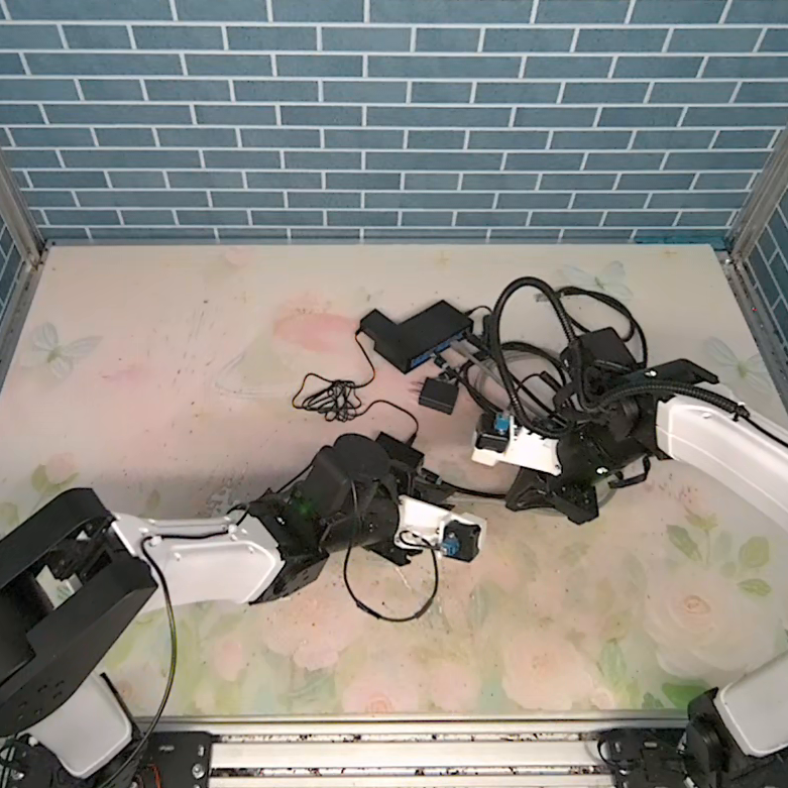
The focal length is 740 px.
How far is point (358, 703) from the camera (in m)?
0.80
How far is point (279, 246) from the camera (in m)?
1.27
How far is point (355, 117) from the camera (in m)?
1.09
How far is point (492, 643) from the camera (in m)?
0.84
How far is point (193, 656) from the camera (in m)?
0.83
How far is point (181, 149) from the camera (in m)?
1.14
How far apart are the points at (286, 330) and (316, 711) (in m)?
0.52
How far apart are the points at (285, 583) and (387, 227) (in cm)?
72.2
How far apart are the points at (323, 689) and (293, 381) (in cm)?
40.9
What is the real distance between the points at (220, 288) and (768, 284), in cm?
89.1
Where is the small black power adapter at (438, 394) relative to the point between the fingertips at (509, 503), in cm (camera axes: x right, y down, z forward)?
-6.1, -10.5, 18.5
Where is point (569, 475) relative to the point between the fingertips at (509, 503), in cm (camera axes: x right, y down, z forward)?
4.5, -5.1, -8.6
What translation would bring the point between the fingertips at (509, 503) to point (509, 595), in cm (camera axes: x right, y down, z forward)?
0.5, 11.5, 2.5
